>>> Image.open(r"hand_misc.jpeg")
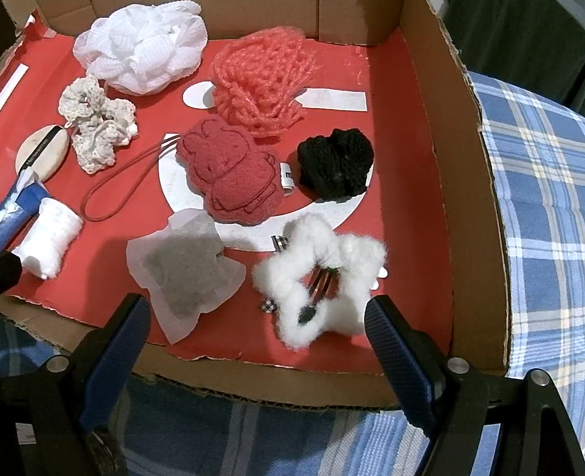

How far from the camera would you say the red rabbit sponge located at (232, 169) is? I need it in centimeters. 15.3 centimeters.
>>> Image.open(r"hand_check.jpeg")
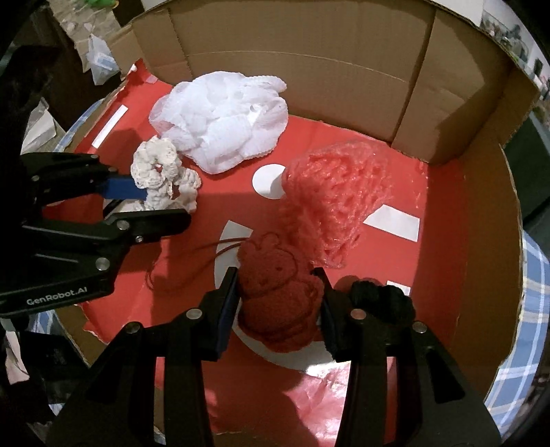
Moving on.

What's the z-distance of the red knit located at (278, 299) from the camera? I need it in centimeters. 8.7 centimeters.
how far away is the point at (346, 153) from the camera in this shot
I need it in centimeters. 10.6 centimeters.
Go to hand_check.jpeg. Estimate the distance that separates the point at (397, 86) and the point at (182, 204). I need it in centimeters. 17.6 centimeters.
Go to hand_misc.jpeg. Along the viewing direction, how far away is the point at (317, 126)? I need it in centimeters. 20.3 centimeters.
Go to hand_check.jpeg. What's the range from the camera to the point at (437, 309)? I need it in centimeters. 9.7 centimeters.
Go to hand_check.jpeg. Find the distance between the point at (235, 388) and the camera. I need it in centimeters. 10.2 centimeters.
